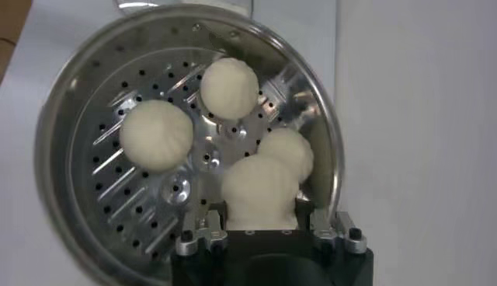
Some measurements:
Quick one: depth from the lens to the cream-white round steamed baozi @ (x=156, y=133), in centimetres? 25.2 centimetres.
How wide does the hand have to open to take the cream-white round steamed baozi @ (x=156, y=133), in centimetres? 7.0 centimetres.
